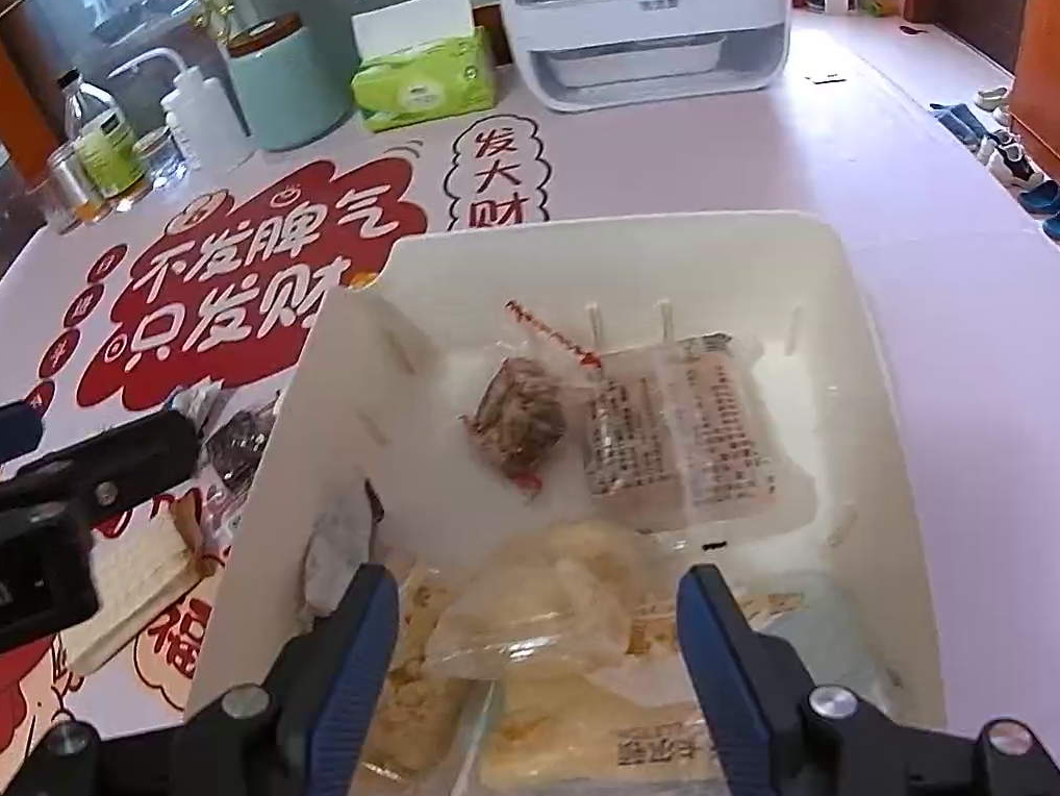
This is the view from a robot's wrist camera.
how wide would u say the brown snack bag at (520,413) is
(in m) 0.044 metres
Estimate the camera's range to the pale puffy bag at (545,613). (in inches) 7.9 inches
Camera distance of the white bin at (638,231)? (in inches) 11.2 inches
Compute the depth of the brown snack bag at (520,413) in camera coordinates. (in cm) 29.5 centimetres
